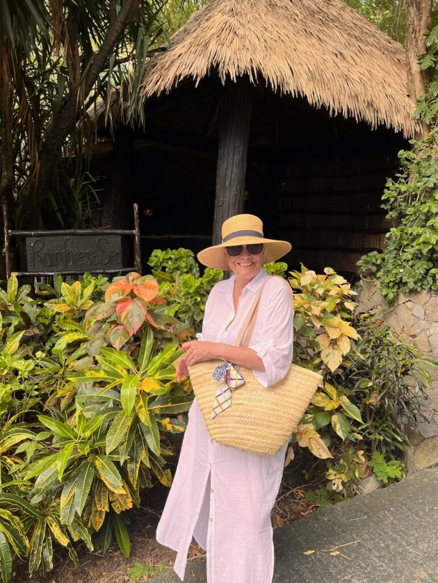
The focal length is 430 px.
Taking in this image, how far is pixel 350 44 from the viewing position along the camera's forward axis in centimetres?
415

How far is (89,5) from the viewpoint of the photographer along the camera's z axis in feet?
10.6

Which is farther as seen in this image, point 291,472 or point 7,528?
point 291,472

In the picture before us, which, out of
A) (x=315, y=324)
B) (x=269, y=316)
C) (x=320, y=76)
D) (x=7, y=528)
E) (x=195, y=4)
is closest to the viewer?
(x=269, y=316)

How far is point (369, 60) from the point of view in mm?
4145

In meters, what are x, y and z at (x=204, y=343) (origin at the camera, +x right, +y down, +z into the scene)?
(-0.05, 0.17, 1.40)

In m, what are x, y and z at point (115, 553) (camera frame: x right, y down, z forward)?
(-0.49, 1.24, 2.06)

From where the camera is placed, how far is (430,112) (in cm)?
394

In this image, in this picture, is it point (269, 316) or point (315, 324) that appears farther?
point (315, 324)

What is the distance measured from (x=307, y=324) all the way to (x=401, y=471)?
1.15m

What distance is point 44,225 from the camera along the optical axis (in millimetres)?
3969

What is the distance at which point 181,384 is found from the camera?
6.66 feet

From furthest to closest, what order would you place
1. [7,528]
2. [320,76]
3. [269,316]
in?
[320,76]
[7,528]
[269,316]

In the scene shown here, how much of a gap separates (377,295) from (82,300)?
9.25 feet

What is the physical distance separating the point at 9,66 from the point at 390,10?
7521mm

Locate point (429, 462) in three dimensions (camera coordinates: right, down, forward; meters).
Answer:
(1.28, 1.04, 2.63)

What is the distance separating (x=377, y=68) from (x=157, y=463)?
13.2 ft

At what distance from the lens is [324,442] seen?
7.50ft

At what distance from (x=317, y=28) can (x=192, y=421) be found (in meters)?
3.89

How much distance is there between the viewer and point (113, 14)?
321 centimetres

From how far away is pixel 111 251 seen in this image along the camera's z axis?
296 cm

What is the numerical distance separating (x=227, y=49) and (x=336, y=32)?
1.69m

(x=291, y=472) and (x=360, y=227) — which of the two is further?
(x=360, y=227)
